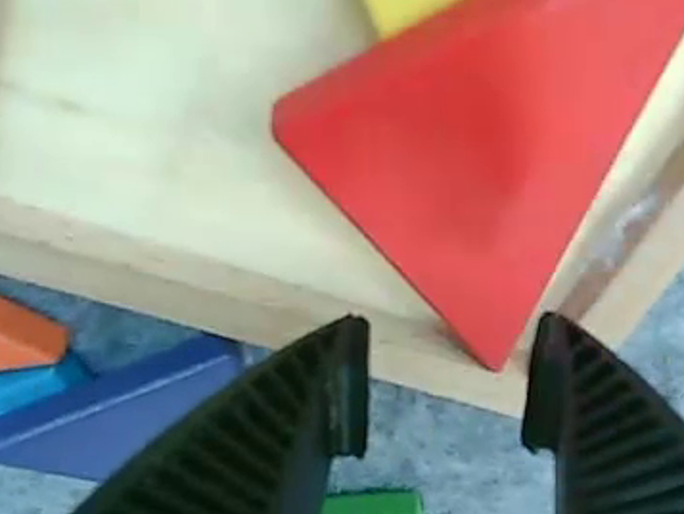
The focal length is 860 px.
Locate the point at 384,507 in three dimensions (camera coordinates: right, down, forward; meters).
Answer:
(0.009, 0.053, 0.188)

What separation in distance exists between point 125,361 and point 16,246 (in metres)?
0.038

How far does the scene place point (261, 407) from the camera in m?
0.104

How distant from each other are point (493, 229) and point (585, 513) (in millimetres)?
53

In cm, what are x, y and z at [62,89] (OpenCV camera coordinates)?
(-4.1, -2.5, 13.1)

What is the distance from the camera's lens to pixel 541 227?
0.430 ft

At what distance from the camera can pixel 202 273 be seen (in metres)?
0.149

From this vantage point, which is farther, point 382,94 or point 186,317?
point 186,317

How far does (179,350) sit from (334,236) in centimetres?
3.8

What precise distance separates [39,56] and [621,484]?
0.318 ft

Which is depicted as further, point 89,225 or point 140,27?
point 89,225

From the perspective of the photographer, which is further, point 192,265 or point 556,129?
point 192,265

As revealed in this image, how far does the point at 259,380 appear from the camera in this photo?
0.357 ft

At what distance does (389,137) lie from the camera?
0.119 metres

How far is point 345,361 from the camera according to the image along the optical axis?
0.115m

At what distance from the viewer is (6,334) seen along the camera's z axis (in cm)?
15.6

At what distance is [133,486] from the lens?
3.66 inches

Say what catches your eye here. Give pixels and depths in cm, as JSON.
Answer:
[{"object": "red triangle", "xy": [508, 152], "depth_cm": 12.1}]
